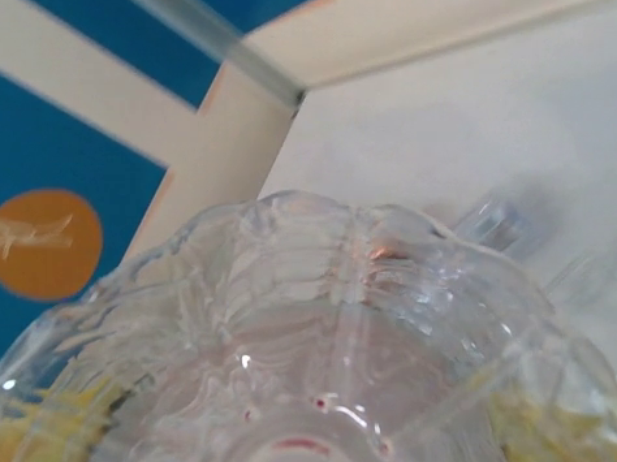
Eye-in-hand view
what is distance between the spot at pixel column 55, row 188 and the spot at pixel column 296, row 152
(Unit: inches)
14.1 inches

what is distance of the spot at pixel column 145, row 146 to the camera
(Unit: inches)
31.2 inches

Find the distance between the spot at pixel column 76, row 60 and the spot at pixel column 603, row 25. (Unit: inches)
26.1 inches

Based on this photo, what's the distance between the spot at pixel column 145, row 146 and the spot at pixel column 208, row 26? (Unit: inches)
8.7 inches

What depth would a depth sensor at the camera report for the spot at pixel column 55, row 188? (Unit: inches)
28.4 inches

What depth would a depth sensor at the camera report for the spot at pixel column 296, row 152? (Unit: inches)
31.5 inches

